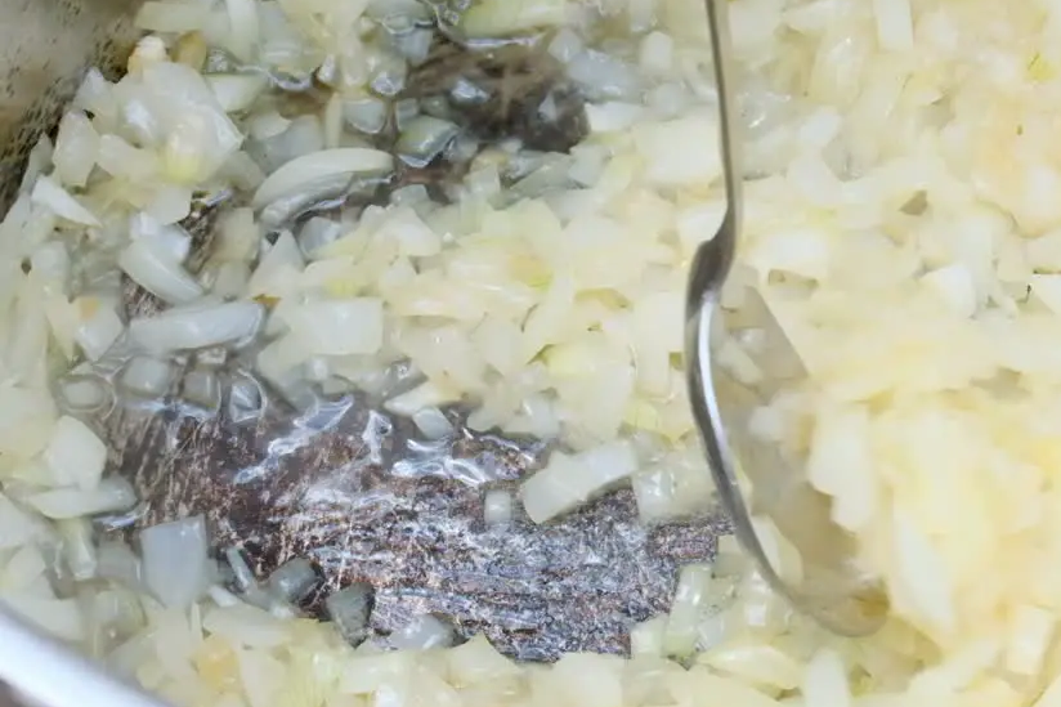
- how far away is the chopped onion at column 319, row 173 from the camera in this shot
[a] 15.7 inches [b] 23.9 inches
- [a] 15.7 inches
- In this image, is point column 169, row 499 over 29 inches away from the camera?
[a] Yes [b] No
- [b] No
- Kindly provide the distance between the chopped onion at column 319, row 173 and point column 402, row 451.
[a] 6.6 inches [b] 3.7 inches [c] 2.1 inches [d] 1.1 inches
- [c] 2.1 inches
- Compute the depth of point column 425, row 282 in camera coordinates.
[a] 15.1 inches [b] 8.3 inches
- [a] 15.1 inches
